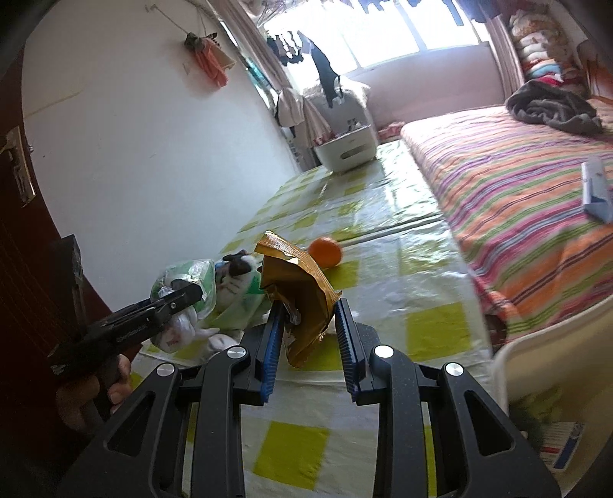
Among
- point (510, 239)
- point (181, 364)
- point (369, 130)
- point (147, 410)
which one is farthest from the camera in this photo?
point (369, 130)

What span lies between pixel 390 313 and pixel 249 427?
17.3 centimetres

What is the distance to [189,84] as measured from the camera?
2.703 feet

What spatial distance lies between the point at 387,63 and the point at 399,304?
264.6cm

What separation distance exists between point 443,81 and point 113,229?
113.28 inches

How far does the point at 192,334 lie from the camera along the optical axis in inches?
7.76

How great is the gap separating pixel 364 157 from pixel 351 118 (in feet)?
4.437

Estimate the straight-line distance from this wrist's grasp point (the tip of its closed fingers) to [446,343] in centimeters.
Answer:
12.0

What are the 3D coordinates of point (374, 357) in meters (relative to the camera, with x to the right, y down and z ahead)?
(0.023, 0.037, 0.073)

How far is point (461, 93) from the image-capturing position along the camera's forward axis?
5.501ft

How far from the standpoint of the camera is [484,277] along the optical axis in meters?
0.219

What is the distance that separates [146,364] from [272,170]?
4.097ft

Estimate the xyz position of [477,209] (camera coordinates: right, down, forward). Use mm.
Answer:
(262, -64, 291)

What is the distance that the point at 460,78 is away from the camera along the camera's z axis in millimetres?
1581

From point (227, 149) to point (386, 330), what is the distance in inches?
43.38

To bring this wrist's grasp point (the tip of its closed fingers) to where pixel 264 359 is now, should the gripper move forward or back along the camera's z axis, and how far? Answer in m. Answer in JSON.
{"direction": "back", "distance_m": 0.053}

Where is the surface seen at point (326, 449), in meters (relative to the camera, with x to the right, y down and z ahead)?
(0.013, 0.144, 0.125)

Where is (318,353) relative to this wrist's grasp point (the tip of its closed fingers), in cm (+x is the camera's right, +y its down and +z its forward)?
(0.8, 6.3, 8.3)

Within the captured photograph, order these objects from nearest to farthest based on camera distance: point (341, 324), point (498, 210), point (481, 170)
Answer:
point (341, 324) → point (498, 210) → point (481, 170)

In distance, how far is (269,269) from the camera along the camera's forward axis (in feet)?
0.369

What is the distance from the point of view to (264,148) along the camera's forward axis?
4.346 ft

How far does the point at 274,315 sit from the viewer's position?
0.103m

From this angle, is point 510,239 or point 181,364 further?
point 181,364

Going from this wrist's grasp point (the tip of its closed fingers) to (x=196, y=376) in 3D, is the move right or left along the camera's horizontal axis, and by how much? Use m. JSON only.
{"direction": "left", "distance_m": 0.041}

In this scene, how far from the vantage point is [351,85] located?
5.559ft

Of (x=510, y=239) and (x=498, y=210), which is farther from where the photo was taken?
(x=498, y=210)

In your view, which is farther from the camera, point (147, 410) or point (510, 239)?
point (510, 239)
